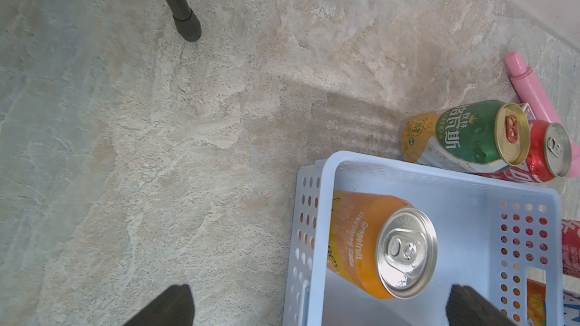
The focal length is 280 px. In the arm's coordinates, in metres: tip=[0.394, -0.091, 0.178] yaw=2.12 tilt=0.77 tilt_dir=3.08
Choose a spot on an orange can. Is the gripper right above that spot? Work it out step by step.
Orange can: pixel (383, 238)
Where the gripper would land: (228, 225)
Error right in the image ≈ 0.071 m
Error up in the image ≈ 0.002 m
Image right, in the arm's axes = (cos(yaw), sin(yaw)) = (cos(2.12), sin(2.12)) = (-0.522, 0.853)
Image up, in the arm's axes = (-sin(yaw), cos(yaw)) = (-0.853, -0.522)
Move = error right * image right + error up * image up = 0.071 * (-0.522, 0.853) + 0.002 * (-0.853, -0.522) = (-0.039, 0.060) m
New position = tip + move = (0.394, -0.091) + (-0.039, 0.060) = (0.355, -0.031) m
Distance to move = sqrt((-0.039)^2 + 0.060^2) = 0.072 m
Lined up (within 0.02 m)? 0.072 >= 0.02, so no
